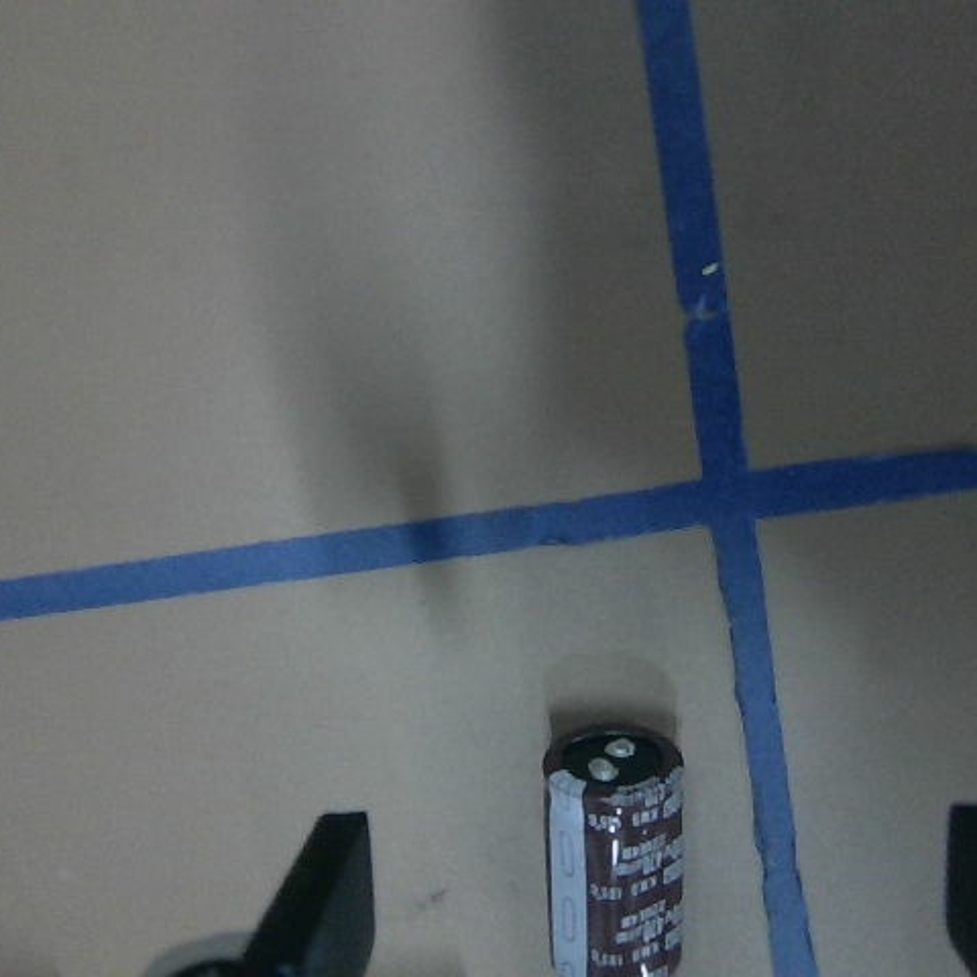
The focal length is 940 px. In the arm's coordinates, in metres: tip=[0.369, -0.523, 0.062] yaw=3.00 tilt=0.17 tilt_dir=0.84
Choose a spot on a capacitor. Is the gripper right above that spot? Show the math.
Capacitor: at (615, 845)
Going straight down, the gripper lands at: (654, 678)
Gap right in the picture ~ -0.007 m
Gap up in the picture ~ -0.027 m
Picture right, in the arm's axes = (cos(yaw), sin(yaw)) = (cos(3.00), sin(3.00)) = (-0.990, 0.141)
Picture up, in the arm's axes = (-sin(yaw), cos(yaw)) = (-0.141, -0.990)
Move = gap right * picture right + gap up * picture up = -0.007 * (-0.990, 0.141) + (-0.027) * (-0.141, -0.990) = (0.011, 0.026) m
Target = tip + move = (0.369, -0.523) + (0.011, 0.026) = (0.380, -0.497) m
Length of the move = sqrt(0.011**2 + 0.026**2) = 0.028 m
Lined up (within 0.02 m)? 0.028 >= 0.02, so no
